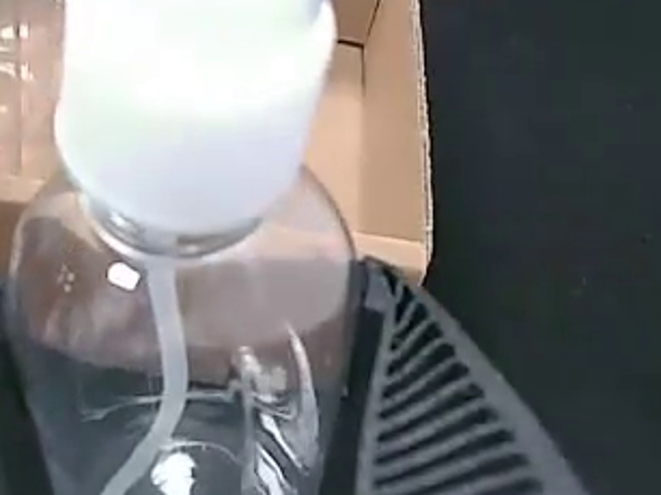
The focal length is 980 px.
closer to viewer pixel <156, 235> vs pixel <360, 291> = pixel <156, 235>
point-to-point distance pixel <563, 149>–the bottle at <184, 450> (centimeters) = 23.5
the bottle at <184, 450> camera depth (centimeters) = 11.0
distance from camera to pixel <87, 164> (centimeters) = 9.1
